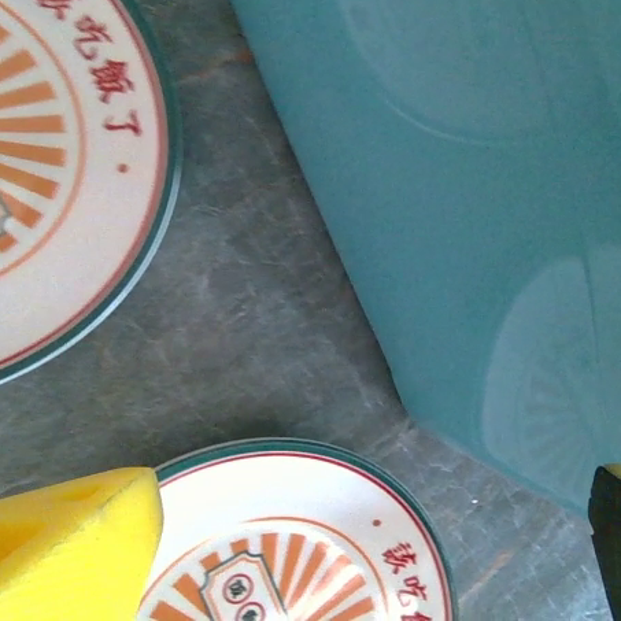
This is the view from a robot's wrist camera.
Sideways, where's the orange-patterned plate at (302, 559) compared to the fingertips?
Left by 28 mm
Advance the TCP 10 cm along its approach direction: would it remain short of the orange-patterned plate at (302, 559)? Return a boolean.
False
